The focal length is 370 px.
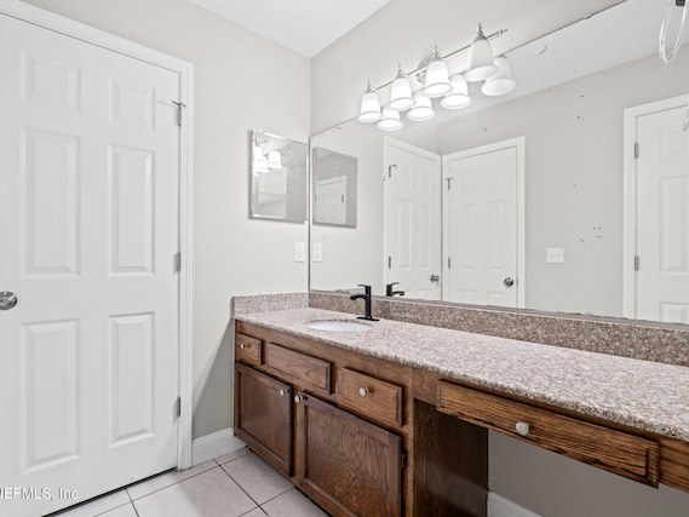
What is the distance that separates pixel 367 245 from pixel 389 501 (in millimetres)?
1296

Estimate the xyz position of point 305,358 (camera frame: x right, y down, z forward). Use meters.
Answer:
(-0.17, 0.43, 1.57)

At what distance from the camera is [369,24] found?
6.87 feet

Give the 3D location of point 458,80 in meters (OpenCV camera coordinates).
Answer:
(0.51, -0.79, 1.68)

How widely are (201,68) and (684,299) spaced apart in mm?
2284

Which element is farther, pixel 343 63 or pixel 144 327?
pixel 343 63

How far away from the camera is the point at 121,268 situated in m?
1.71

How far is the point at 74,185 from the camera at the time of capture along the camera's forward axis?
62.0 inches

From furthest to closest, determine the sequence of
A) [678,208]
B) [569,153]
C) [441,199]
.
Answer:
[441,199], [569,153], [678,208]

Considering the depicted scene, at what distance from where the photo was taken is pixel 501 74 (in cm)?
156

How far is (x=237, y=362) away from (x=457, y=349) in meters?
1.29

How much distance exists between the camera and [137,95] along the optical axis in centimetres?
174

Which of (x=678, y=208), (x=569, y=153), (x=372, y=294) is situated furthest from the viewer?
(x=372, y=294)

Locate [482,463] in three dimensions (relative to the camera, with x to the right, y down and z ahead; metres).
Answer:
(0.55, 0.82, 1.52)

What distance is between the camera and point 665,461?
0.77m

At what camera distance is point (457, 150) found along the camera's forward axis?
5.67ft

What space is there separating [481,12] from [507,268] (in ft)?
3.60

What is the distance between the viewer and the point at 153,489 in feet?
5.62

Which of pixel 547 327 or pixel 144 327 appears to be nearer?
pixel 547 327

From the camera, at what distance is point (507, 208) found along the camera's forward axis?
155cm

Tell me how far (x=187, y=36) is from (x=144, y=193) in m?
0.87

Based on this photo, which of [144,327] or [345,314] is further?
[345,314]

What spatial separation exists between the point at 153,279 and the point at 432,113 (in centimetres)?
159
